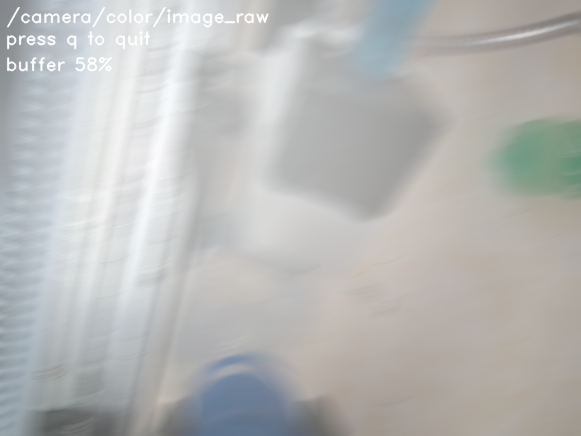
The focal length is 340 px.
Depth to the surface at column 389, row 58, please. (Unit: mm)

78

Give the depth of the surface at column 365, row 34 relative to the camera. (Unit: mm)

76

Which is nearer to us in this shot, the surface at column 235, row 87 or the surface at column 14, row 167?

surface at column 235, row 87

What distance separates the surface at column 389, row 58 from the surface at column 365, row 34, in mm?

7

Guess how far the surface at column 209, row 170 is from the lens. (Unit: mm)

151

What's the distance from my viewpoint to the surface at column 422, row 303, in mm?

357

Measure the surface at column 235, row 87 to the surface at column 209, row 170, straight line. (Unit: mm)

36

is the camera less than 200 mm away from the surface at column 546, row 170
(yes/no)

No

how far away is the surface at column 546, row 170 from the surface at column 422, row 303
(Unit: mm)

144

